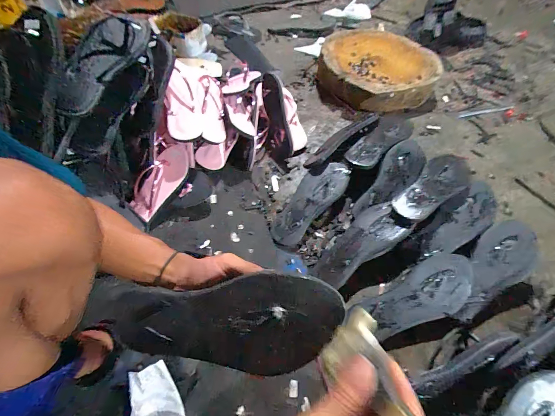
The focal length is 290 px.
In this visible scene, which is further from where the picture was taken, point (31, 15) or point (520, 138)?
point (520, 138)

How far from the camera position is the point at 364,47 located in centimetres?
90.6

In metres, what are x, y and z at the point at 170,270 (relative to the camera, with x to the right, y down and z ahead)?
(-0.122, 0.071, 0.330)

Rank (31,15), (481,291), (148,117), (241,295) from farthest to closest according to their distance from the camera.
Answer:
(148,117)
(481,291)
(31,15)
(241,295)

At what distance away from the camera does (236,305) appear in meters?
0.285

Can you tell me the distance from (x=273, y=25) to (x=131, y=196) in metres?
0.929

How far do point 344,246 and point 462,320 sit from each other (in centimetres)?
23.7

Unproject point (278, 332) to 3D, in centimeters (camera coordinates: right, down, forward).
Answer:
(0.1, 11.7, 27.4)

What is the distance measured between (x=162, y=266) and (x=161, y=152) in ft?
1.301

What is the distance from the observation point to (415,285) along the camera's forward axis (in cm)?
52.2

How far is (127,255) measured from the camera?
33.9 centimetres

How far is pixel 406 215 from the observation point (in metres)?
0.572

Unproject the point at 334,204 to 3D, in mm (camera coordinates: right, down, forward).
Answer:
(129, -7, 658)

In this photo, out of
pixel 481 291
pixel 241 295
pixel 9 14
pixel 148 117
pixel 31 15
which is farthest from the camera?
pixel 9 14

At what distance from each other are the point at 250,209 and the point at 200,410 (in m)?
0.388

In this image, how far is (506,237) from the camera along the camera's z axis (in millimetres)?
558

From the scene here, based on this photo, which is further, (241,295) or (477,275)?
(477,275)

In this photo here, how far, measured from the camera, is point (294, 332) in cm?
26.9

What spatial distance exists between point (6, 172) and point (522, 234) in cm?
75.3

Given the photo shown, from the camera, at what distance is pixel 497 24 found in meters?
1.096

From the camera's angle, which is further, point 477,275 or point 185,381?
point 477,275

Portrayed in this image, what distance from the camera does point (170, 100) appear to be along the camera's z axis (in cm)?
65.4

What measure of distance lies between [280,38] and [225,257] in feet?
3.605
